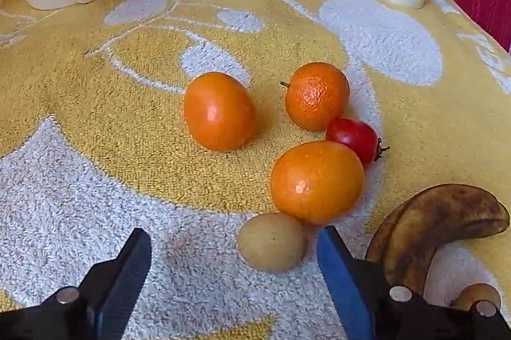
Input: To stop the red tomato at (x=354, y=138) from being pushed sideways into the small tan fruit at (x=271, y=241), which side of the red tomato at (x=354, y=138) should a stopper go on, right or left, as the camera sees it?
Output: left
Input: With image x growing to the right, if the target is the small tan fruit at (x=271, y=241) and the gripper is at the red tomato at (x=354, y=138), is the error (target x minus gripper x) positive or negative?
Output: negative
